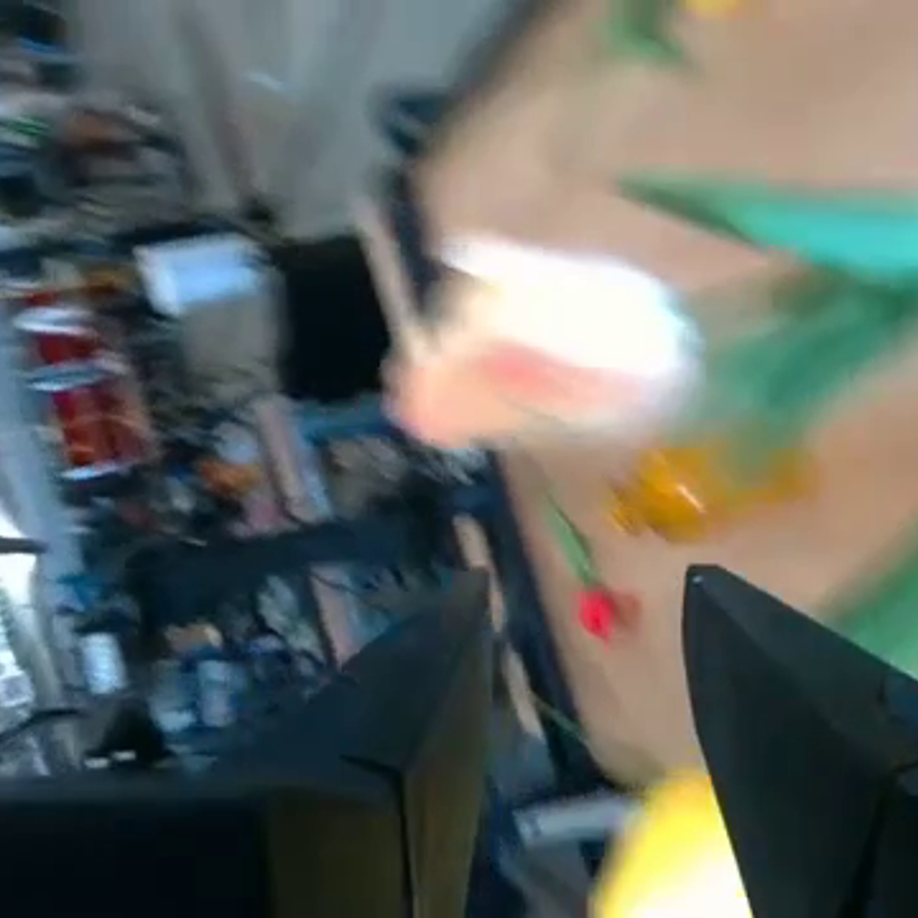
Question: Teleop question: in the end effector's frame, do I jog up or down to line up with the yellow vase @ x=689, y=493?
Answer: down

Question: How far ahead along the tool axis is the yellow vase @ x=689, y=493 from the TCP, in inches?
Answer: 14.6

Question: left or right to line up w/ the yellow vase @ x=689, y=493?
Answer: right

